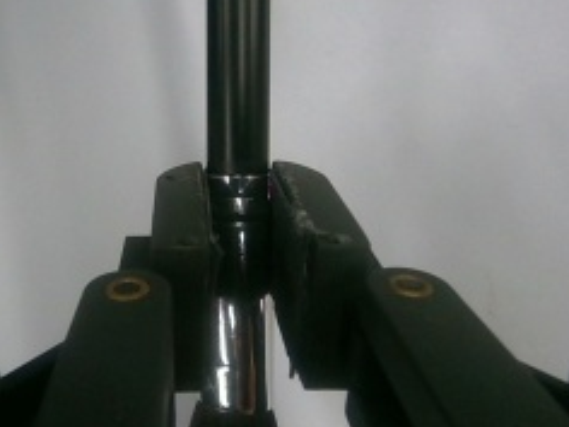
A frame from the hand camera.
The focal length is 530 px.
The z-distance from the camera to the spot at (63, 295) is 0.18 m.
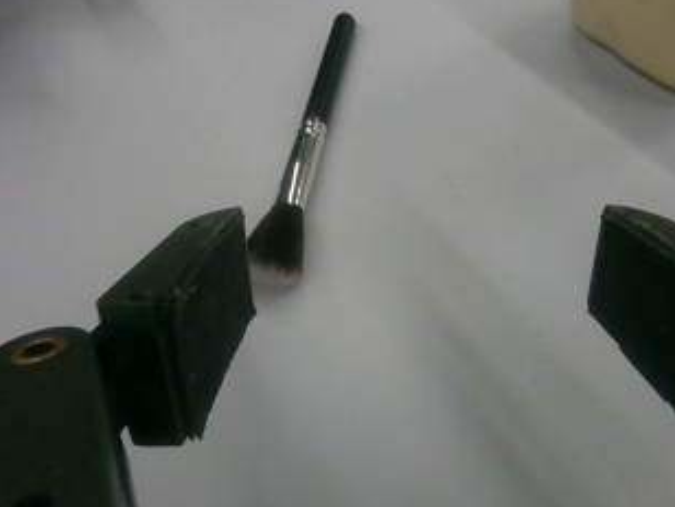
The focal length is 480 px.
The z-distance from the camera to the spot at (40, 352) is 0.07 m.
